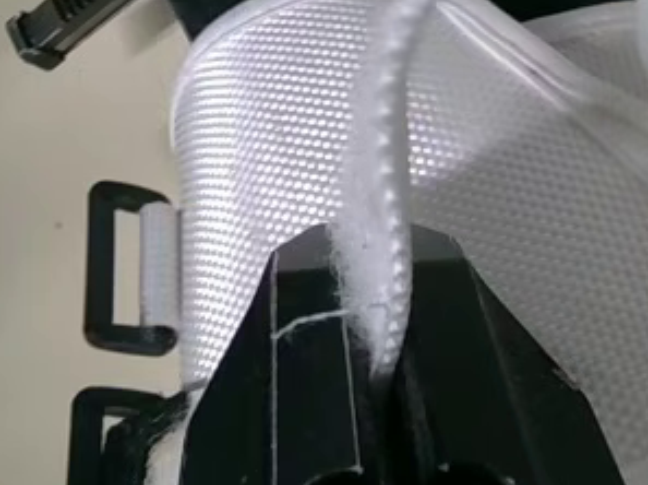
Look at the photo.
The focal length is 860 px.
Input: the depth at point (151, 435)? No need to be exact.
Output: 0.14 m
Input: What's the camera depth reading for point (182, 234)? No need to be exact.
Output: 0.15 m
Input: How far does the camera sit from point (529, 84)? No need to be exact.
Output: 0.12 m
Input: What depth would a depth sensor at the camera report for point (260, 36)? No need to be exact.
Output: 0.13 m
Input: Estimate how far point (391, 306) lies from point (182, 234) in the physical scene. No need to be exact.
Output: 0.08 m
Input: the depth at point (391, 306)? No need to be exact.
Output: 0.07 m
Input: Looking at this photo, what's the depth of point (341, 60)? No need to be exact.
Output: 0.13 m
Input: Say whether point (238, 199) is located less than 0.3 m from the camera that shot this. Return a boolean.
Output: true
